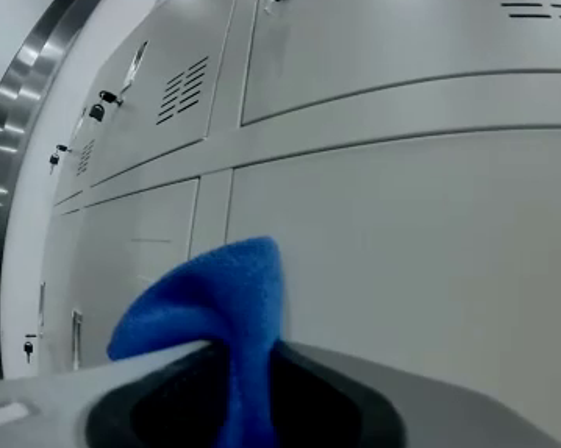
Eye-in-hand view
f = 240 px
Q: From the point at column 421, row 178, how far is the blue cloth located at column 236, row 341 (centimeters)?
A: 11.0
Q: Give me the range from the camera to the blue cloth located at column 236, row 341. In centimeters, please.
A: 9.7
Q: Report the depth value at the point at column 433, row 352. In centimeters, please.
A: 8.4
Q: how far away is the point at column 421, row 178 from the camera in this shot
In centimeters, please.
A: 10.0
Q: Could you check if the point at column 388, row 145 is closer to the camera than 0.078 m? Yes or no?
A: No
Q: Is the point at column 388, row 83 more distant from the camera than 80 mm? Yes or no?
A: Yes
